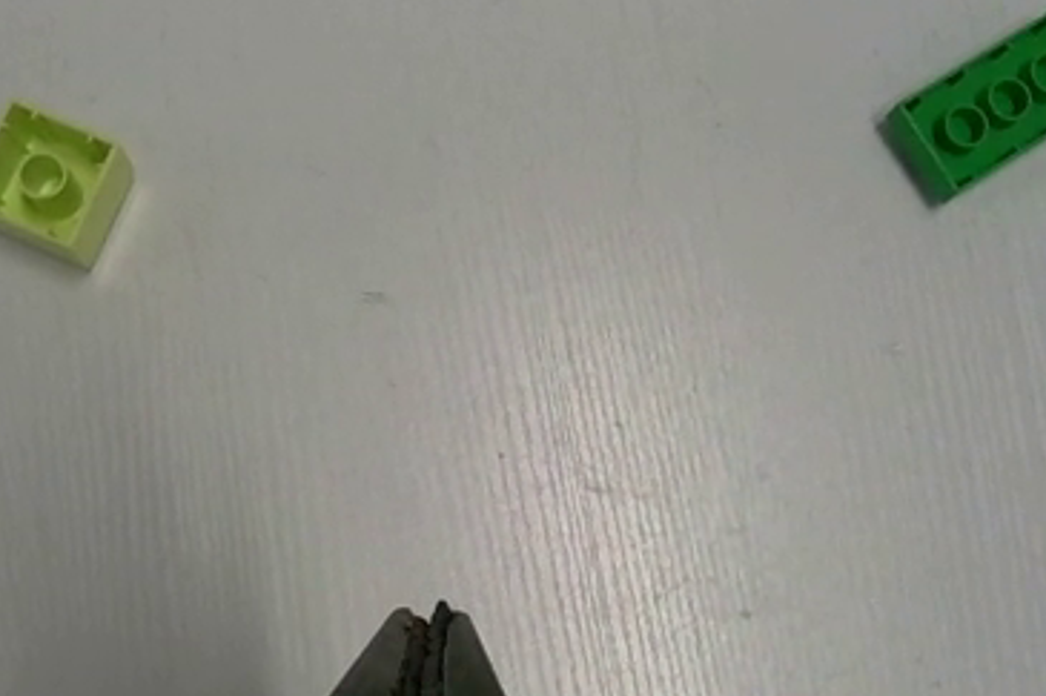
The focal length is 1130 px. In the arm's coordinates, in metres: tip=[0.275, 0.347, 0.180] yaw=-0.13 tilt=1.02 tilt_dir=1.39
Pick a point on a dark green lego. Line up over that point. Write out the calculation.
Dark green lego: pixel (1033, 84)
Spot straight below the gripper: (401, 653)
Offset right in the picture ≈ 0.182 m
Offset up in the picture ≈ 0.168 m
Picture right, in the arm's axes = (cos(yaw), sin(yaw)) = (cos(-0.13), sin(-0.13)) = (0.992, -0.130)
Picture up, in the arm's axes = (-sin(yaw), cos(yaw)) = (0.130, 0.992)
Move = offset right · picture right + offset up · picture up = 0.182 · (0.992, -0.130) + 0.168 · (0.130, 0.992) = (0.202, 0.143) m
Goal = tip + move = (0.275, 0.347) + (0.202, 0.143) = (0.477, 0.490) m
Distance to move = √(0.202² + 0.143²) = 0.247 m
Lined up already (within 0.02 m)? 0.247 ≥ 0.02, so no
